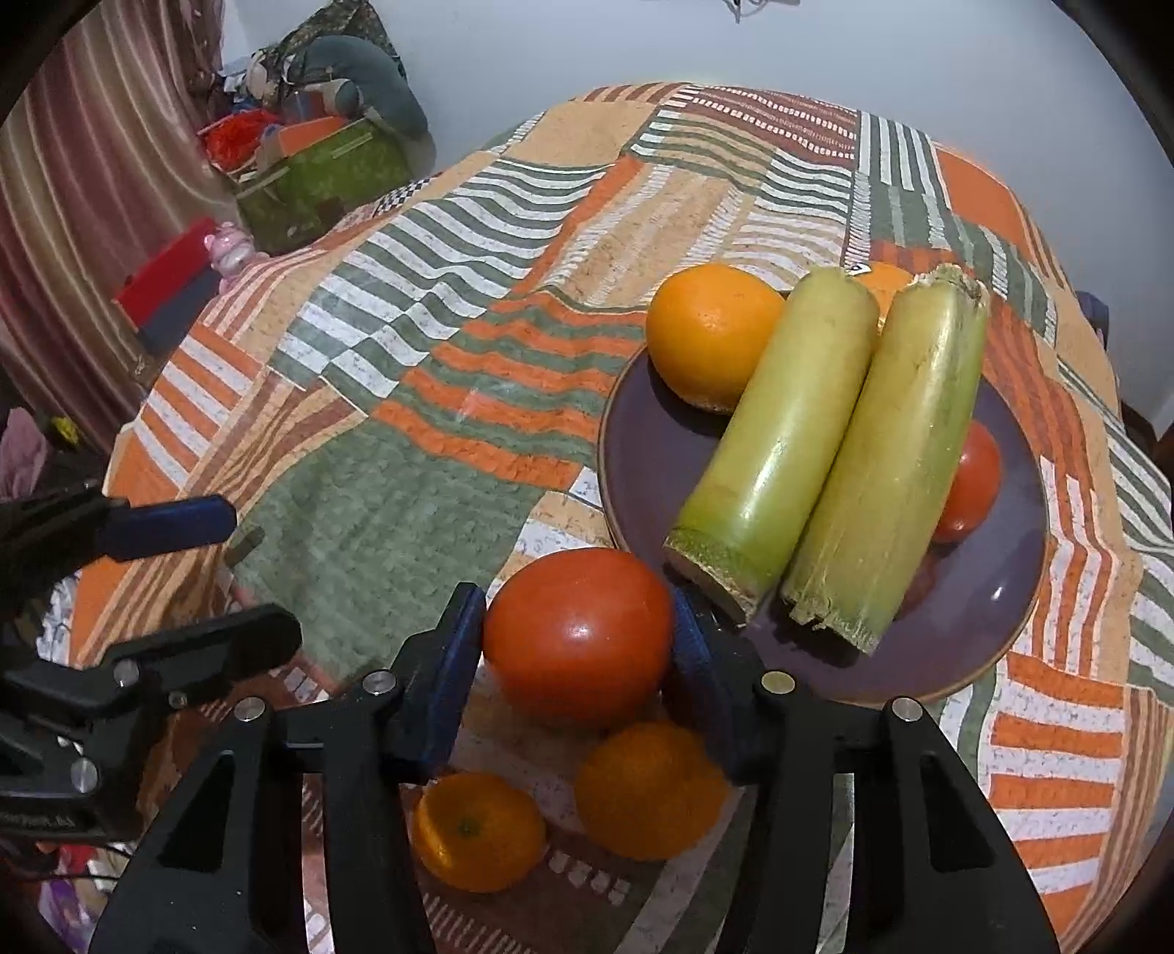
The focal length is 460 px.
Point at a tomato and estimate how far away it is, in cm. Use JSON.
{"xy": [580, 627], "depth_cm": 9.7}
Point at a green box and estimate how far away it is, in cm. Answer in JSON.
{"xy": [295, 200], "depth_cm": 94.5}
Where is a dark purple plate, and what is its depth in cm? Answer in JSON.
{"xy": [658, 445], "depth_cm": 16.9}
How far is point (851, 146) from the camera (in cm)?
30.1
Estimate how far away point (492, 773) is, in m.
0.111
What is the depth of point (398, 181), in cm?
120.8
